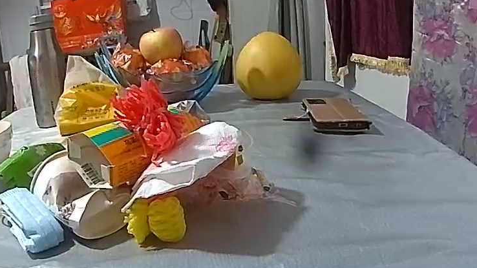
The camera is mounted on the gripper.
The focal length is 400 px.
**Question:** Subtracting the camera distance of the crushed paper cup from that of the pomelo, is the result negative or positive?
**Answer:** Positive

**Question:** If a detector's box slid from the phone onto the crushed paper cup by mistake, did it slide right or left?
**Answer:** Left

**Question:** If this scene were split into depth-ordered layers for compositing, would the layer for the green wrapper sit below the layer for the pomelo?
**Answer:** No

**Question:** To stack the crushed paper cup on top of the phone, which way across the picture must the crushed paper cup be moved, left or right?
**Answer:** Right

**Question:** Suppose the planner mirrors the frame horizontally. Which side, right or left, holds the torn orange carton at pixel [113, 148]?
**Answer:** Right

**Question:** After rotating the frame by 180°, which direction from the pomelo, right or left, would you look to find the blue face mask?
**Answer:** Right

